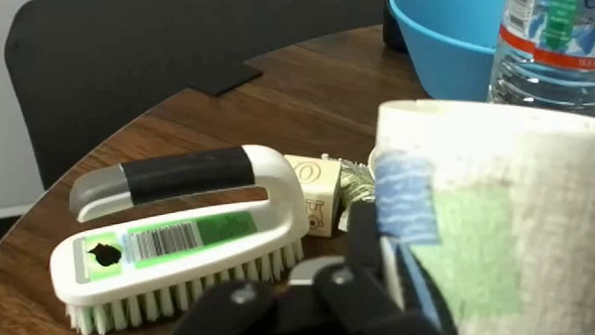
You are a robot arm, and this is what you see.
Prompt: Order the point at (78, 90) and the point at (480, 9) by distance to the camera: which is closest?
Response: the point at (480, 9)

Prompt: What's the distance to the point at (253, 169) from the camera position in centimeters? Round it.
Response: 26 cm

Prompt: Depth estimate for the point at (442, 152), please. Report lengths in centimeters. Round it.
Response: 14 cm

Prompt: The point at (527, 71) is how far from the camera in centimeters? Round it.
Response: 28 cm

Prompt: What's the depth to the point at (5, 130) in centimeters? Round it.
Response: 156 cm

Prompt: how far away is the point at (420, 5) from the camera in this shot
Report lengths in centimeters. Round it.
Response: 46 cm

